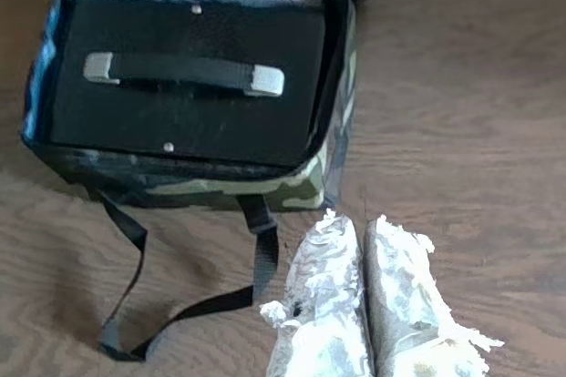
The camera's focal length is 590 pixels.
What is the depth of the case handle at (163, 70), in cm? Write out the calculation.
Real size ≈ 20.1 cm
Edge pixels: (84, 64), (283, 81)
Apparent size = √((283 - 84)² + (81 - 64)²) = 200 px
Distance from the camera = focal length · real size / apparent size = 590 · 20.1 / 200 = 59.3 cm
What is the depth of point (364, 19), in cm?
74.0
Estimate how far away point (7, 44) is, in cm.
76.9
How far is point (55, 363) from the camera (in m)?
0.678
